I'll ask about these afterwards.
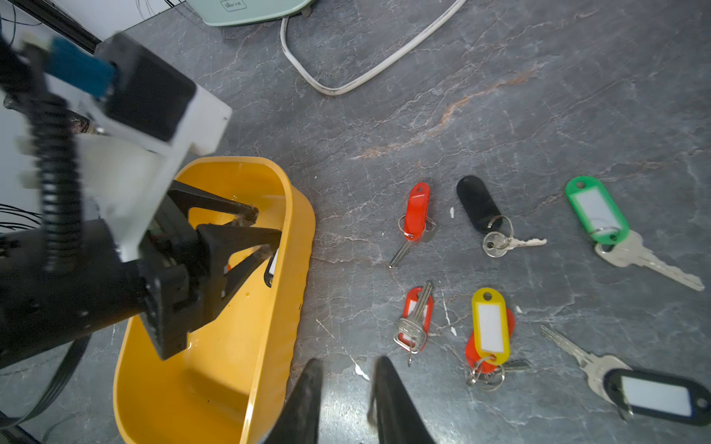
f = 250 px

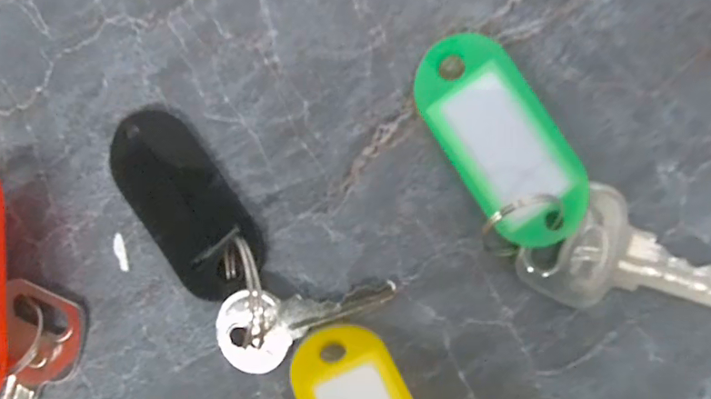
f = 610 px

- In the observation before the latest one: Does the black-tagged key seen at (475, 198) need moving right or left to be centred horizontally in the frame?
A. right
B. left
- B
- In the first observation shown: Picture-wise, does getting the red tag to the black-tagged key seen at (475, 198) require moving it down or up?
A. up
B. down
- A
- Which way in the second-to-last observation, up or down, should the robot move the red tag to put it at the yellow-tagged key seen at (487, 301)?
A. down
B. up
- B
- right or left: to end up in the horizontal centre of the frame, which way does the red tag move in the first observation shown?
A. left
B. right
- A
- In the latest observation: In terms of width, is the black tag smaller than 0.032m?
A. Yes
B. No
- A
